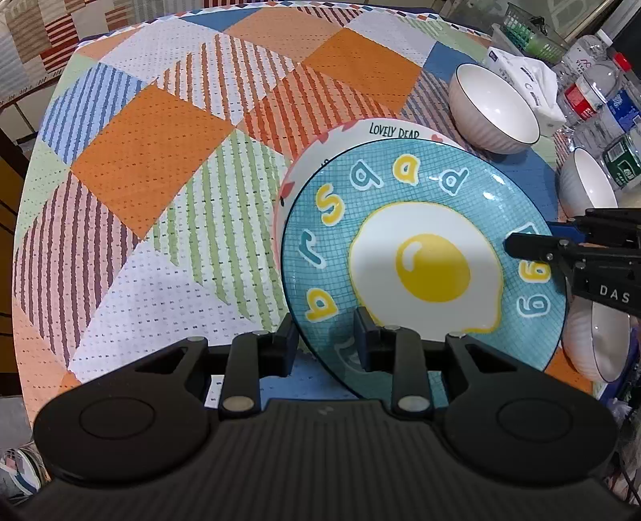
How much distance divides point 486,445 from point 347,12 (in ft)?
1.679

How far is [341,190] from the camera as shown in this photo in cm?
18.4

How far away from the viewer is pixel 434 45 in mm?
371

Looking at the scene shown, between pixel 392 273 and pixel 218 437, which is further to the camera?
pixel 392 273

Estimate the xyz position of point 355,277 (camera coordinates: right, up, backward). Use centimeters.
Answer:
(1.9, -1.8, -17.7)

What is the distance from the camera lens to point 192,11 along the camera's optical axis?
302 millimetres

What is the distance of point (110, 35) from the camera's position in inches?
10.43

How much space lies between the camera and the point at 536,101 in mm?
300

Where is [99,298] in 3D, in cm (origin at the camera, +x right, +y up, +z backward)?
(-16.7, -3.8, -17.4)

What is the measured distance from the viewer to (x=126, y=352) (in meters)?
0.168

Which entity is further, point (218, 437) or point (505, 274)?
point (505, 274)

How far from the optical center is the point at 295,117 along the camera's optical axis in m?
0.260

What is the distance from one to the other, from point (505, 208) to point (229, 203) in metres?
0.213

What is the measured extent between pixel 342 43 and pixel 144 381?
39.8 cm

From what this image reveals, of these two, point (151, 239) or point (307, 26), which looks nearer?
point (151, 239)

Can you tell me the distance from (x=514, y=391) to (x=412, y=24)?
537mm

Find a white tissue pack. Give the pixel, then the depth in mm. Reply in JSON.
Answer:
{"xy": [524, 80], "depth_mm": 310}

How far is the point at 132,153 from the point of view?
216 millimetres
